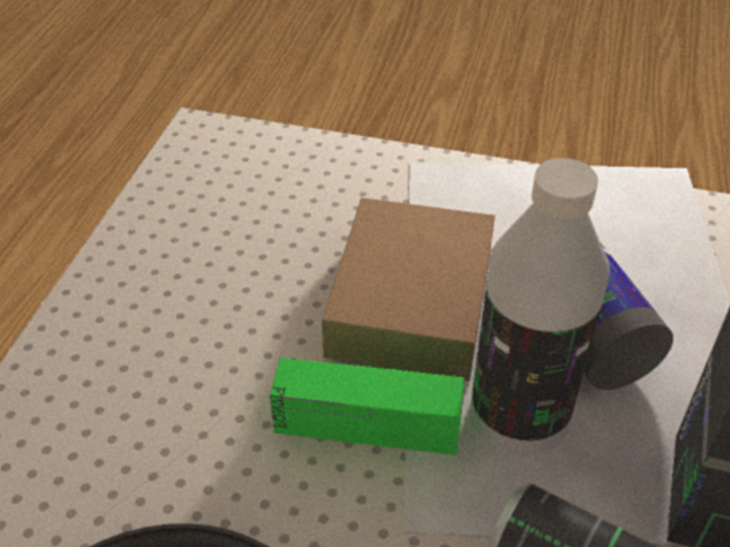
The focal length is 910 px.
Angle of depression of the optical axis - 45°
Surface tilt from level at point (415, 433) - 90°
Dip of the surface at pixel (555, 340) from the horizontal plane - 90°
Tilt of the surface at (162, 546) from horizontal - 33°
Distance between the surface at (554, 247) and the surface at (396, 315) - 15.4 cm
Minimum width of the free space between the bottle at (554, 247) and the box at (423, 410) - 0.6 cm
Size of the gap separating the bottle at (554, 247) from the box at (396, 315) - 0.7 cm
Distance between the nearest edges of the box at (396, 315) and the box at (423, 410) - 2.7 cm
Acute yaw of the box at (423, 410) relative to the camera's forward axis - 82°
